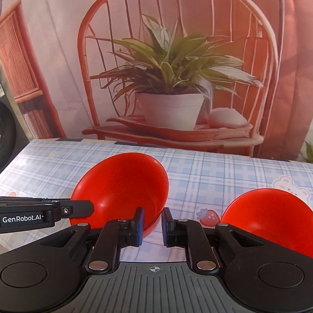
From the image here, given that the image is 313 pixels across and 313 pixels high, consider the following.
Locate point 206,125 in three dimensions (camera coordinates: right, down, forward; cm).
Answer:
(10.9, -6.7, 38.9)

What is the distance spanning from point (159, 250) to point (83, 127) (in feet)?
1.347

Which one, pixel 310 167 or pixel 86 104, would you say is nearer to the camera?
pixel 310 167

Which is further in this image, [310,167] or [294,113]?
[294,113]

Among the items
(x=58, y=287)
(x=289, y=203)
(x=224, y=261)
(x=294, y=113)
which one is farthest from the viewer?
(x=294, y=113)

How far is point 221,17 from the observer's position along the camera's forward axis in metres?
0.232

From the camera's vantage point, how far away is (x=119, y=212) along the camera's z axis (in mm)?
192

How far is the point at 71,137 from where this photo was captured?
510mm

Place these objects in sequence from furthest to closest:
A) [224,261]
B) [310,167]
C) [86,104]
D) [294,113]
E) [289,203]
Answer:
[86,104], [294,113], [310,167], [289,203], [224,261]

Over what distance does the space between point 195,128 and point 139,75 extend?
166mm

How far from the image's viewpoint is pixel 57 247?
2.53 inches

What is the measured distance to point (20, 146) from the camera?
1.078 metres

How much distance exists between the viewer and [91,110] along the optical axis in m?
0.444

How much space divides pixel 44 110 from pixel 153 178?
468 mm

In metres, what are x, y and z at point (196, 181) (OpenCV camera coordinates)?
(0.058, 0.036, 0.261)

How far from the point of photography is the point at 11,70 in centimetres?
38.2

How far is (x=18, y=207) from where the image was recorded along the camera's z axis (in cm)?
10.0

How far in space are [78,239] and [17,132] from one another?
4.507ft

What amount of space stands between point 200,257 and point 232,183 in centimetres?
21.1

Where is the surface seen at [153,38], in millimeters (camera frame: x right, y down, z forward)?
(-4, -220, 290)

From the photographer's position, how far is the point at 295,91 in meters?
0.280

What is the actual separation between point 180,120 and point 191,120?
2.3 centimetres

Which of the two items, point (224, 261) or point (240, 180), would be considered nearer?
point (224, 261)
